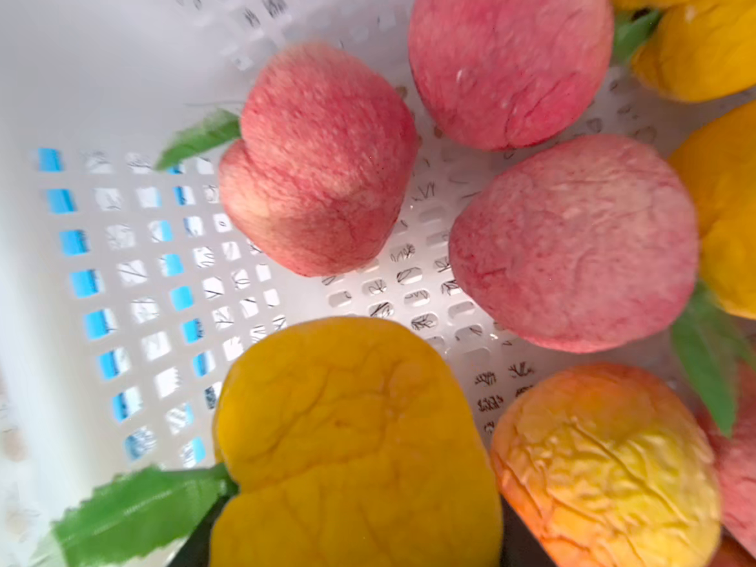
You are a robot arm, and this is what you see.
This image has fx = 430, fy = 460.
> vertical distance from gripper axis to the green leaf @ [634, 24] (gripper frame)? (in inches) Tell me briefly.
Approximately 3.6 inches up.
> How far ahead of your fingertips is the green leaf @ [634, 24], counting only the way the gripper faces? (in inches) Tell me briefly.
3.3 inches more.
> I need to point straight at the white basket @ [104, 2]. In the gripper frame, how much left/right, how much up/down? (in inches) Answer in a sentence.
Move the gripper 2.8 inches left and 3.8 inches up.
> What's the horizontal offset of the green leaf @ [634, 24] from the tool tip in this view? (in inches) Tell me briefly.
3.2 inches right or so.
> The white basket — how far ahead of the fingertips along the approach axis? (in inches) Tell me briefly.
3.0 inches along the approach axis.
